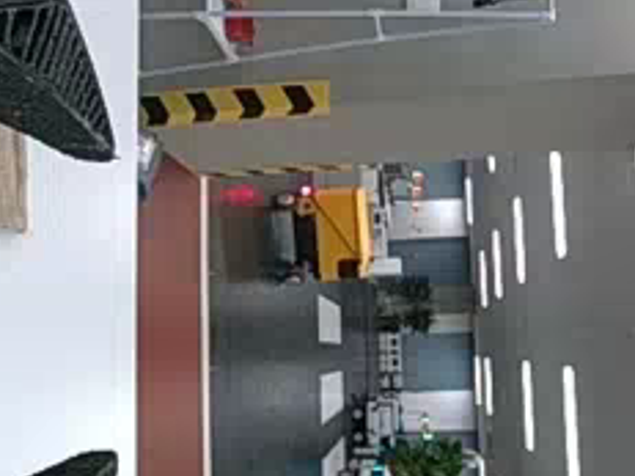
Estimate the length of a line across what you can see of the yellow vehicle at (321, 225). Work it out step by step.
Physical size ≈ 72.9 cm
Edge pixels: (319, 192), (327, 283)
Apparent size = √((327 − 319)² + (283 − 192)²) = 91 px
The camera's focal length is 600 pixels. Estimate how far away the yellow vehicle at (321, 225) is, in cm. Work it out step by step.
Depth = focal length × physical size ÷ apparent size = 600 × 72.9 ÷ 91 = 480.7 cm
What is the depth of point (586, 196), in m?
5.486
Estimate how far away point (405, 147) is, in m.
2.706
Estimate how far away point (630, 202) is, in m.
4.422
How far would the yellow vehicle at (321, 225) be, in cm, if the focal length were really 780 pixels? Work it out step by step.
Depth = focal length × physical size ÷ apparent size = 780 × 72.9 ÷ 91 = 624.9 cm
